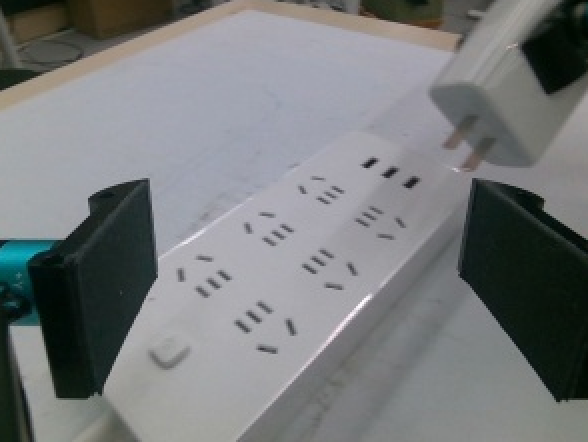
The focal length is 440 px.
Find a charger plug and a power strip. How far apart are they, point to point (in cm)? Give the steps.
Charger plug: pixel (507, 117), depth ≈ 15.7 cm
Power strip: pixel (281, 285), depth ≈ 19.2 cm
Offset in the image plane ≈ 10.6 cm
Depth offset = 19.2 - 15.7 = 3.5 cm
Total distance = √(offset in the image plane² + depth offset²) = √(10.6² + 3.5²) = 11.2 cm
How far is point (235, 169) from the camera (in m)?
0.309
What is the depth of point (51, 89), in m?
0.414
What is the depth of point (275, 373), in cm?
16.0
